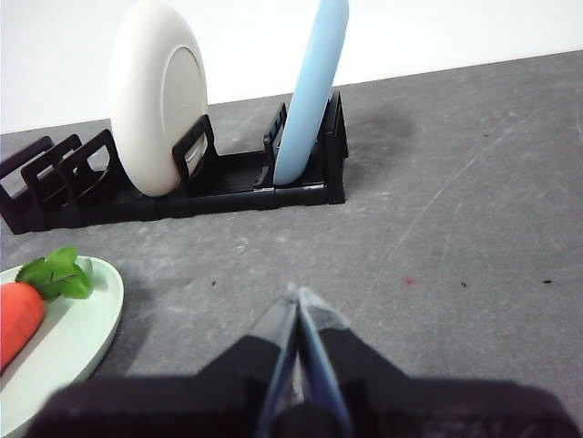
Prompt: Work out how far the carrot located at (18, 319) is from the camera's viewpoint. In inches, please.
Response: 12.4

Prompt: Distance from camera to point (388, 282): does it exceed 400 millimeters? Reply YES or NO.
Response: NO

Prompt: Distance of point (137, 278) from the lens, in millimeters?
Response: 375

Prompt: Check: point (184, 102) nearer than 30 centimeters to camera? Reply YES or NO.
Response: NO

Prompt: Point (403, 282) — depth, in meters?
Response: 0.305

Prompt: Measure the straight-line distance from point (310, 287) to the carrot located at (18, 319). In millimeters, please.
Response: 224

